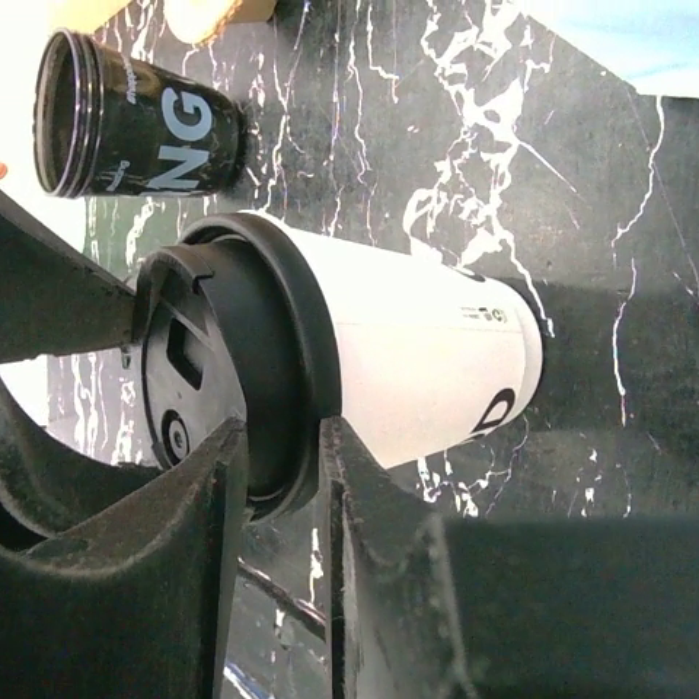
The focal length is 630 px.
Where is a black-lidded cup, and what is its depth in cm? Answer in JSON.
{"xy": [137, 131], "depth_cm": 33.2}
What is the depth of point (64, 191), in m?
0.34
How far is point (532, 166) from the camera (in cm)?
23.1
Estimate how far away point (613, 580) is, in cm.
3.2
